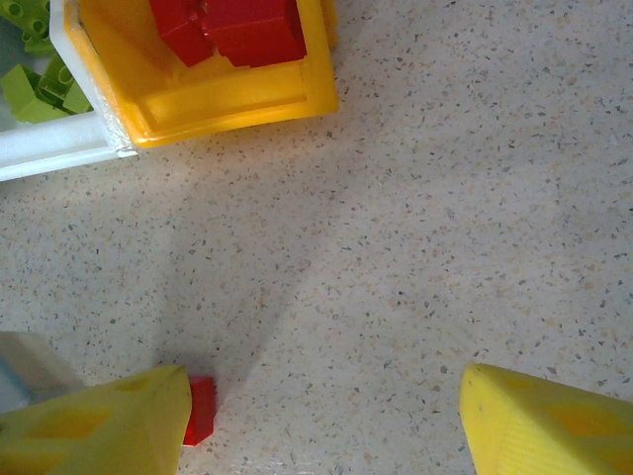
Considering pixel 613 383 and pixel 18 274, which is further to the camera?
pixel 18 274

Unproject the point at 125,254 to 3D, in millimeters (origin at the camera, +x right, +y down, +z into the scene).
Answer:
(-126, 9, 253)

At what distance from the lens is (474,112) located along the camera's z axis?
0.21 metres

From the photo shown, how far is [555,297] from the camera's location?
18.9 centimetres

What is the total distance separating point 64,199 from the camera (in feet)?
0.89

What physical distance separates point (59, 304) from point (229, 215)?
137mm

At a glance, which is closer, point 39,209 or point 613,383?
point 613,383

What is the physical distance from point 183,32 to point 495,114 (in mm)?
184

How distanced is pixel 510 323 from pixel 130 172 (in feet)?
0.82

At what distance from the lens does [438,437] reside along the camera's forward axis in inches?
7.65

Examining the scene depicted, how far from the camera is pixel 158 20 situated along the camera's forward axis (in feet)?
0.74

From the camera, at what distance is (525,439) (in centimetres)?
6.5

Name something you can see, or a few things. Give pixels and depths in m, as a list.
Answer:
- yellow-orange bin (237, 99): 0.202 m

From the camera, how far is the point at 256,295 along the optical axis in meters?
0.23

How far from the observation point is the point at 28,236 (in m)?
0.27

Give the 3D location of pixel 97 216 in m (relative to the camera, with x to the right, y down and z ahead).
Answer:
(-0.150, -0.017, 0.262)

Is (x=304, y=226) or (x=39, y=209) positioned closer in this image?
(x=304, y=226)

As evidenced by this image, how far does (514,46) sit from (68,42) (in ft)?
0.75
